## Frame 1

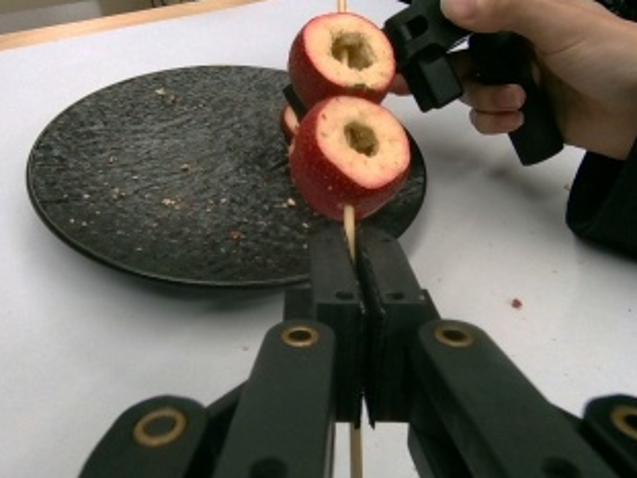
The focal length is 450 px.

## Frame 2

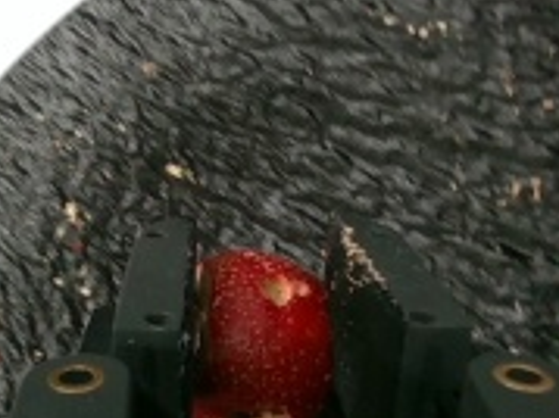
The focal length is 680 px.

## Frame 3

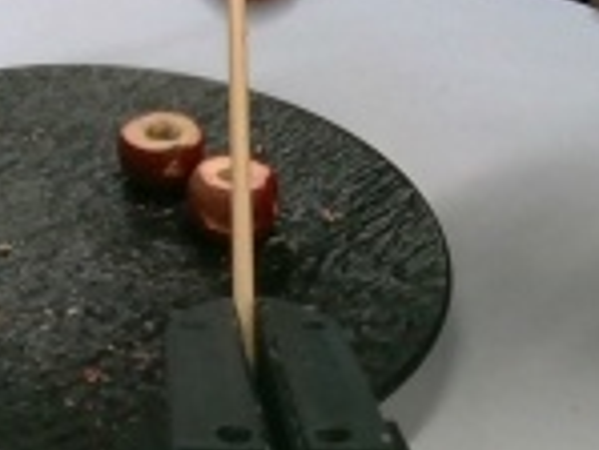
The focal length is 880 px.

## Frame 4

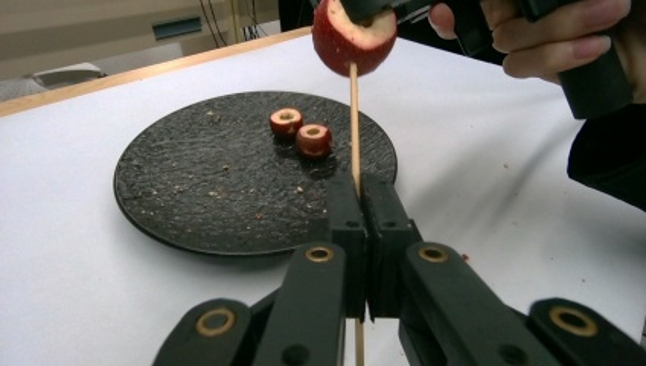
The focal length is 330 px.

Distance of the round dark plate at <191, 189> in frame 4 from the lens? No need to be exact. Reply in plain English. 24 centimeters from the camera.
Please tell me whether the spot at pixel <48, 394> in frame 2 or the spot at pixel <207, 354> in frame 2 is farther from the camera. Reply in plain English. The spot at pixel <207, 354> in frame 2, I'd say.
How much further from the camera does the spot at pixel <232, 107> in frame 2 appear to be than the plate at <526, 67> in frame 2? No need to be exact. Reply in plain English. By about 4 centimeters.
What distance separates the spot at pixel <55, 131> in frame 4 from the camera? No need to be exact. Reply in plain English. It's about 31 centimeters away.
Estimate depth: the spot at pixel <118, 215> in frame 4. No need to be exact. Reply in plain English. The spot at pixel <118, 215> in frame 4 sits about 23 centimeters away.
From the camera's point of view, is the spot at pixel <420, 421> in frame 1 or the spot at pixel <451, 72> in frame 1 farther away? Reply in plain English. The spot at pixel <451, 72> in frame 1 lies farther out.
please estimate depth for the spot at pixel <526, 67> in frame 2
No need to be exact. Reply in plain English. About 13 centimeters.
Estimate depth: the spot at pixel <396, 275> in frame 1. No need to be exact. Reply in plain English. 9 centimeters or so.
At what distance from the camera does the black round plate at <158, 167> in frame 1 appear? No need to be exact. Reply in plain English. That's 24 centimeters.
